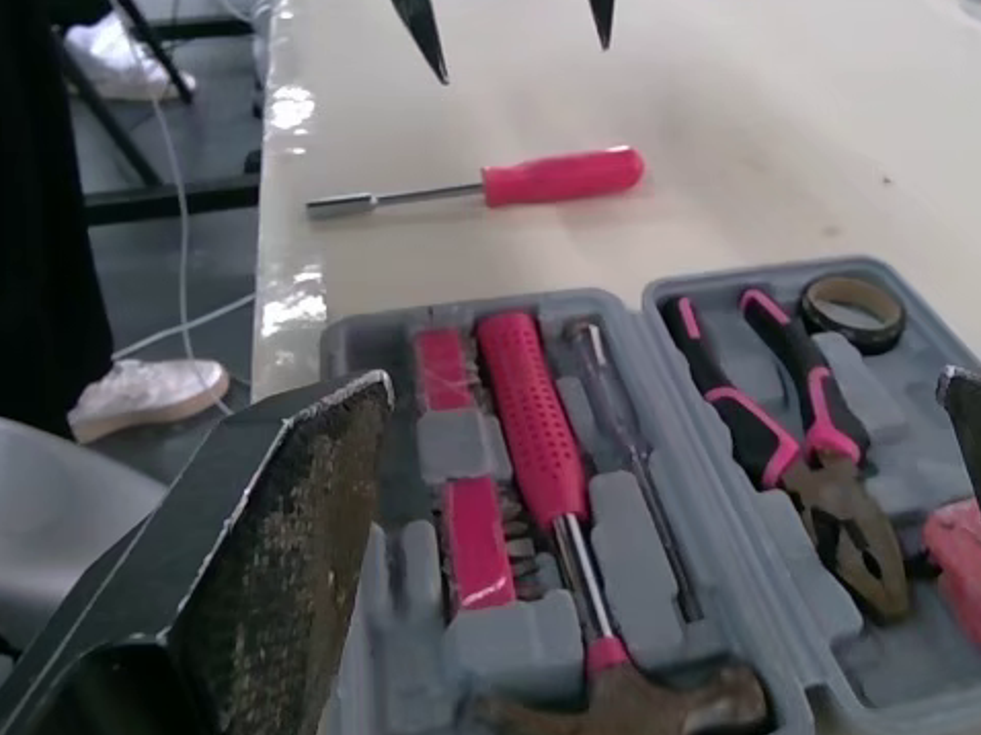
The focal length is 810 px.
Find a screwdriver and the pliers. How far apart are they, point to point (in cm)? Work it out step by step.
Screwdriver: pixel (610, 171), depth: about 42.2 cm
Pliers: pixel (819, 471), depth: about 26.8 cm
Gap in the image plane: about 14.9 cm
Depth gap = 42.2 - 26.8 = 15.4 cm
Total distance = sqrt(gap in the image plane^2 + depth gap^2) = sqrt(14.9^2 + 15.4^2) = 21.4 cm
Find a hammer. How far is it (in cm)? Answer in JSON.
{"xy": [641, 727], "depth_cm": 20.4}
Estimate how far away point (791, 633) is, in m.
0.224
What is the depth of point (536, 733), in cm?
20.3
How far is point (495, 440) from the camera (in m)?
0.276
